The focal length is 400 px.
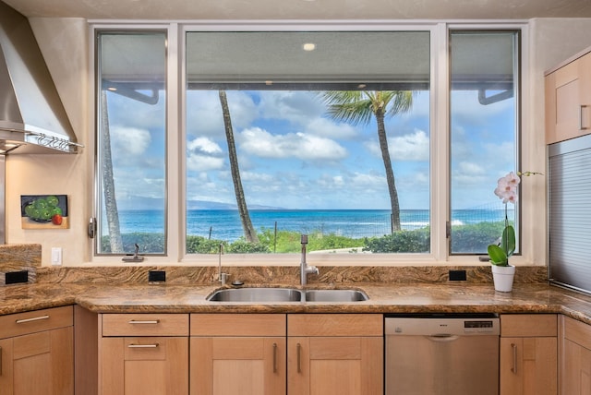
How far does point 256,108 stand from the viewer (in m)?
2.76

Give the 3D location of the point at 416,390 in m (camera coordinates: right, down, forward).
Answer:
(0.61, 0.98, 2.04)

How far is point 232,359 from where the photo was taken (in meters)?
2.05

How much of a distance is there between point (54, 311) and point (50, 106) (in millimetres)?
1218

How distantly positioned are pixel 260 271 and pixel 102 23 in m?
1.97

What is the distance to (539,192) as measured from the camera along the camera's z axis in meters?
2.64

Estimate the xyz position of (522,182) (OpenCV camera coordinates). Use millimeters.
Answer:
(1499, -101, 2666)

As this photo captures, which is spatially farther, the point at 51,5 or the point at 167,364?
the point at 51,5

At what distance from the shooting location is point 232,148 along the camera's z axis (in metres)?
2.76

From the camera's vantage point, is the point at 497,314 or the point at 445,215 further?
the point at 445,215

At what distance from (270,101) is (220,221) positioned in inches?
35.3

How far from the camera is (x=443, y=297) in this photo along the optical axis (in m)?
2.21

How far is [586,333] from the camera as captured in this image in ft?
6.09

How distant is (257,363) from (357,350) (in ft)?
1.69

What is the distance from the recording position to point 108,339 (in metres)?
2.06

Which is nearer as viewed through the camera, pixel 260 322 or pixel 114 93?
pixel 260 322

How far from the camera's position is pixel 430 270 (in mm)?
2607

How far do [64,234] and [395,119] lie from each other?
2329 millimetres

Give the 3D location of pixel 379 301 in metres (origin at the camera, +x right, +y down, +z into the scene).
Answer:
(0.44, 0.54, 2.11)

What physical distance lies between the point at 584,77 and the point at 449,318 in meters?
1.52

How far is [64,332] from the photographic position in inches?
84.6
